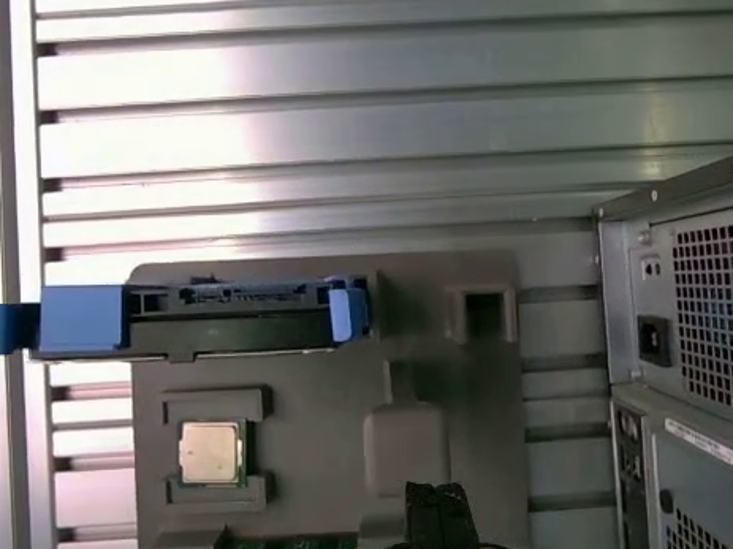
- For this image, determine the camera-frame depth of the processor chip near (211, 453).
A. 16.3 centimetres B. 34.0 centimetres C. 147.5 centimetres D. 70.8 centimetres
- B.
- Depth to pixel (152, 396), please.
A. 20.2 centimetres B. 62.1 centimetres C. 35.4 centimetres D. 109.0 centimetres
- C.
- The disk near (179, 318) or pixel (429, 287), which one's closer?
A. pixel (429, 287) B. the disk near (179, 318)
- B.
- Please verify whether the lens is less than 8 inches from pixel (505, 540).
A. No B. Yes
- A.
